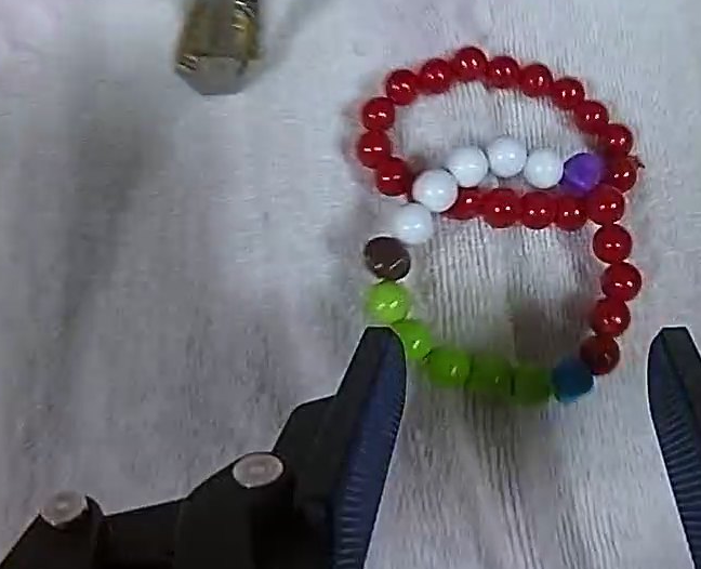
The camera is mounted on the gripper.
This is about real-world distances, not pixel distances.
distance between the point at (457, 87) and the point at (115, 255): 9.8 cm
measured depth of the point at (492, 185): 15.7 cm
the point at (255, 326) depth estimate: 15.4 cm
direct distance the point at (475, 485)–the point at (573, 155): 8.3 cm
